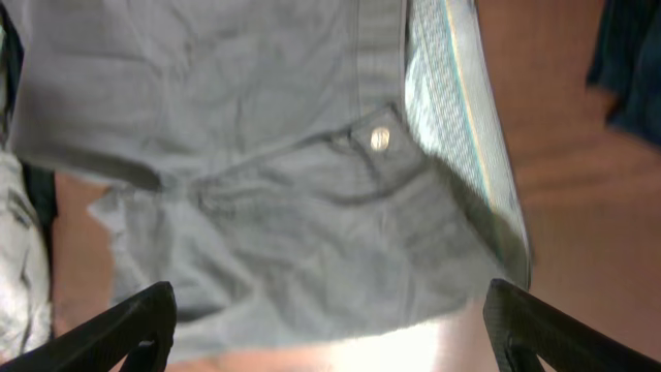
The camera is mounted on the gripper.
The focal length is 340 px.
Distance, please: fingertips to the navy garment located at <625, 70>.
The navy garment located at <625, 70> is 24.3 cm away.
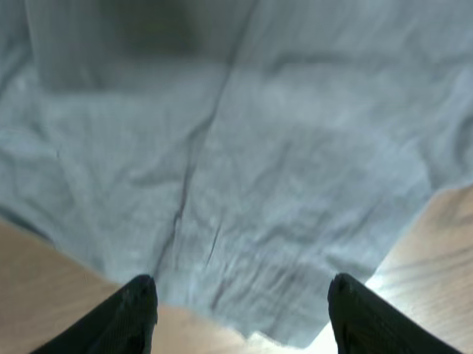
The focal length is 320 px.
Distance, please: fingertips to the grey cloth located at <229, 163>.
The grey cloth located at <229, 163> is 11.2 cm away.
